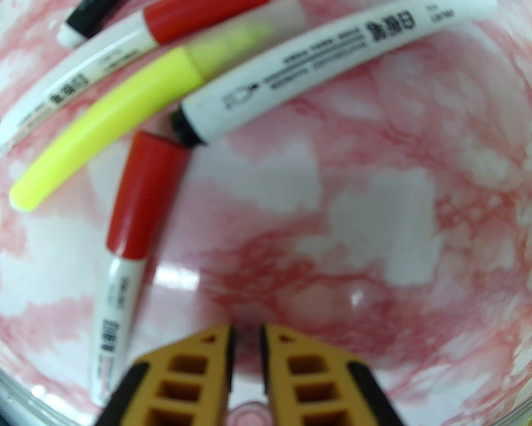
Horizontally, the red cap near (156, 166) is offset from the gripper to the left.
Moving straight along its axis, the tool tip reaches the level of the white cap near (67, 37) after 3 cm.
Relative to the jaws, the side-to-side position of the white cap near (67, 37) is 7 cm left.
To point right at the red cap near (156, 166), the image-frame shift for the gripper is up.
The camera sees the red cap near (156, 166) at a depth of 7 cm.
From the fingertips, the distance to the frosted see-thru cap near (242, 37) comes to 10 cm.
